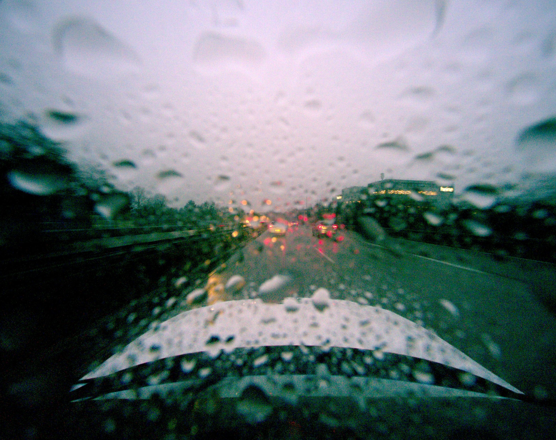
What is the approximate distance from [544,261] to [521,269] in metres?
2.16

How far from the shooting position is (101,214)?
22203mm

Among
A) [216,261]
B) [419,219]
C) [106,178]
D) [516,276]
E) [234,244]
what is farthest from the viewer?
[106,178]

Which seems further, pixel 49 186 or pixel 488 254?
pixel 49 186

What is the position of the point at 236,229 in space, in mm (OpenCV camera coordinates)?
(-3828, 918, 17462)

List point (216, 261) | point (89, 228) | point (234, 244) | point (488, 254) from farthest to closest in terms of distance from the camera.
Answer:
point (234, 244), point (488, 254), point (216, 261), point (89, 228)

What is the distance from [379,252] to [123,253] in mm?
9448

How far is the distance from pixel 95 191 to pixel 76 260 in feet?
99.7

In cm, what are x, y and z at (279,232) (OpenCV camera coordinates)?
(-24, 126, 1981)

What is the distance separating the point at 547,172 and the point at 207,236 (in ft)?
60.5

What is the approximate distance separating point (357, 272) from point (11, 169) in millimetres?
23842

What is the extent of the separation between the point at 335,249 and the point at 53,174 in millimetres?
29474

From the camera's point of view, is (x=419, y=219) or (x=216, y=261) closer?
(x=216, y=261)

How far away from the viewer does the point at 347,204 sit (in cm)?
4207

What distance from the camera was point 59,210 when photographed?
1813cm

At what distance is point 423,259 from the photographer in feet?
25.5

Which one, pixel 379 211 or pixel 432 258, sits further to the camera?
pixel 379 211

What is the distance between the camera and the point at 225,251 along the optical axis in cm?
989

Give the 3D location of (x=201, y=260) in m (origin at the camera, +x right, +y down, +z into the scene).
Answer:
(-2.99, 1.52, 7.70)

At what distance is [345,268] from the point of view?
258 inches

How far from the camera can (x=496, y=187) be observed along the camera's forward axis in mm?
33963

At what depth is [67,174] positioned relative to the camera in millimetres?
24680

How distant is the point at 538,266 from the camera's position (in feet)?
21.3
